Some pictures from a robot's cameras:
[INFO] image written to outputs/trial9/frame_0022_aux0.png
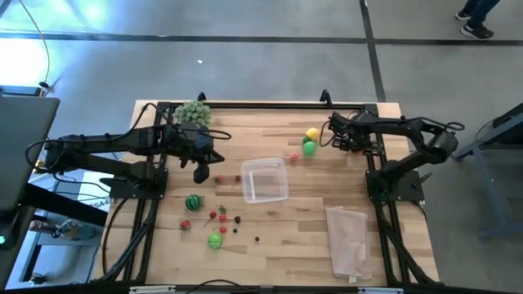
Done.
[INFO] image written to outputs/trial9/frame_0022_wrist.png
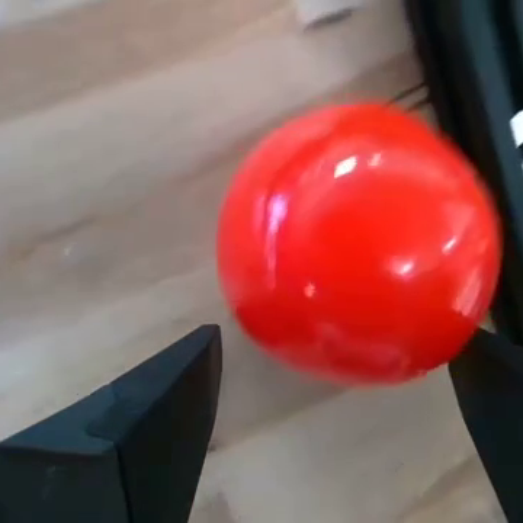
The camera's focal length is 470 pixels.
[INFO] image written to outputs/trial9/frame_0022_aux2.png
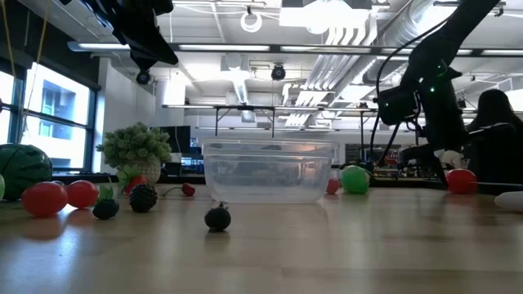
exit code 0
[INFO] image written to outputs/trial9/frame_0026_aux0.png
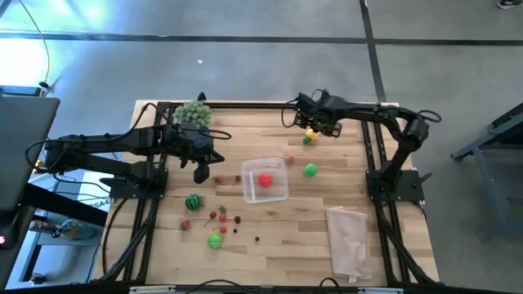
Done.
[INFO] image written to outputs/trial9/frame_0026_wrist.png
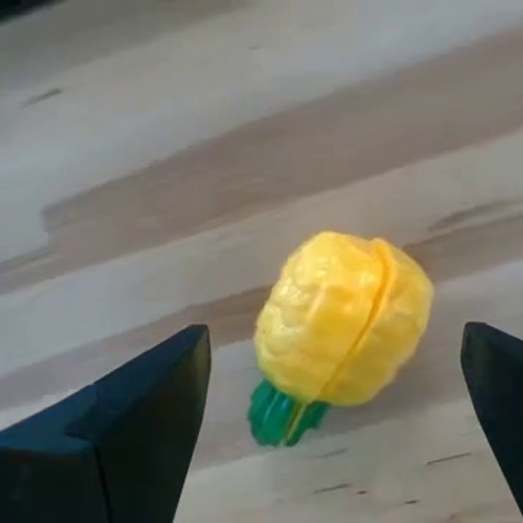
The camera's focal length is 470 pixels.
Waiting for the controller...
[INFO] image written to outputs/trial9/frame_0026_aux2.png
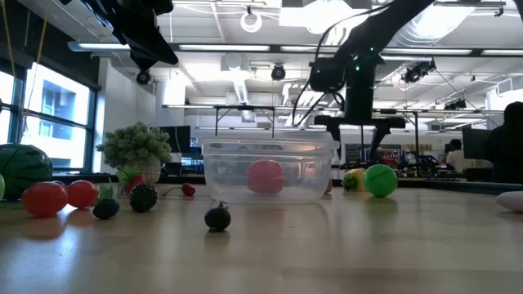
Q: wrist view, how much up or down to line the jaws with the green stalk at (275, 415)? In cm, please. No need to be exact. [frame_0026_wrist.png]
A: 4 centimeters down
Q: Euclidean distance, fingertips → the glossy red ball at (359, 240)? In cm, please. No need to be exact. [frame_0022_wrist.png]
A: 4 centimeters
